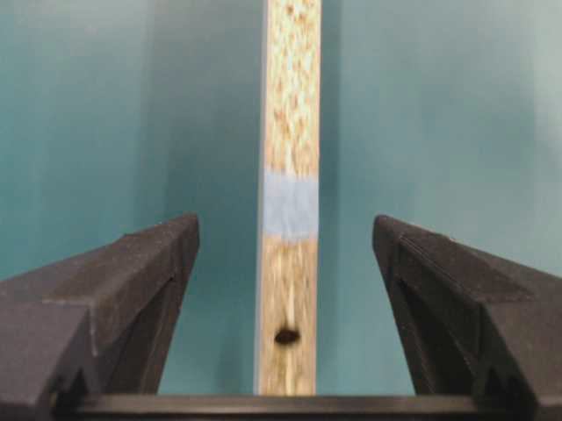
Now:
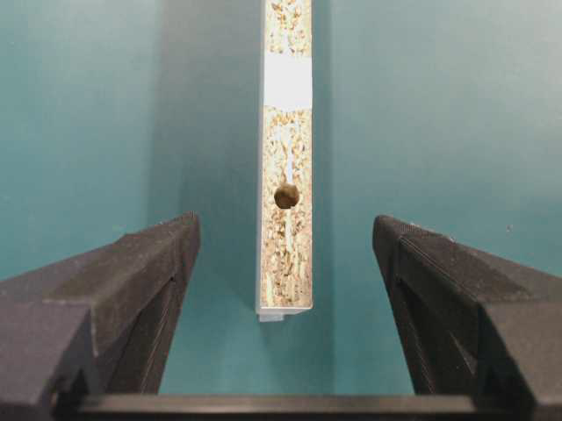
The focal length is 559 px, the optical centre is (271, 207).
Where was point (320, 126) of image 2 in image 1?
[325, 211]
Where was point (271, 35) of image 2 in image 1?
[273, 149]
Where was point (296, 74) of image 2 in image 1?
[300, 197]
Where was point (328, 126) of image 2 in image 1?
[335, 210]
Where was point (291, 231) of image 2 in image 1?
[293, 381]
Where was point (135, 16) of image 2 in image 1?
[122, 82]
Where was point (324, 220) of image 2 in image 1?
[328, 317]
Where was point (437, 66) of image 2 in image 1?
[456, 139]
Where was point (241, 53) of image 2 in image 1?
[240, 125]
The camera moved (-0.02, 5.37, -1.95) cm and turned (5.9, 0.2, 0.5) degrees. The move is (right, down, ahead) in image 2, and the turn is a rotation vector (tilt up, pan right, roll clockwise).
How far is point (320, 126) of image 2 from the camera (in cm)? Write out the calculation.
Same point in image 1: (325, 211)
Lens distortion: small
Corrected for the turn = (325, 211) rotated by (-5.9, -0.2, -0.5) degrees = (324, 268)
Parallax in y = 268 - 126 = 142 px
Pixels from centre = 268 - 207 = 61 px
Depth = (focal length · move down - pixels from centre · move ahead) / parallax = (559 · 5.37 - 61 · (-1.95)) / 142 = (3001.83 - (-118.95)) / 142 = 3120.78 / 142 = 22.0 cm
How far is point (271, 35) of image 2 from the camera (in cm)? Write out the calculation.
Same point in image 1: (273, 149)
Lens distortion: small
Corrected for the turn = (273, 149) rotated by (-5.9, -0.2, -0.5) degrees = (271, 207)
Parallax in y = 207 - 35 = 172 px
Pixels from centre = 207 - 207 = 0 px
Depth = (focal length · move down - pixels from centre · move ahead) / parallax = (559 · 5.37 - 0 · (-1.95)) / 172 = (3001.83 - 0) / 172 = 3001.83 / 172 = 17.5 cm
